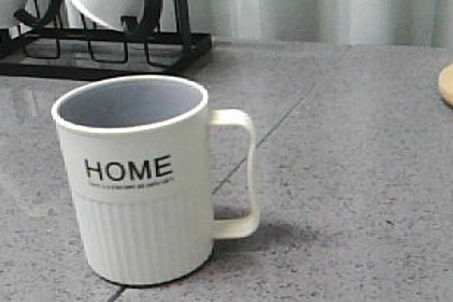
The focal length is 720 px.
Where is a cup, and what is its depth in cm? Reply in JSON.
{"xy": [131, 131], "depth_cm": 35.2}
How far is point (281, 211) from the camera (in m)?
0.47
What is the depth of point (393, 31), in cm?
76.1
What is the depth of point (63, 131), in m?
0.36
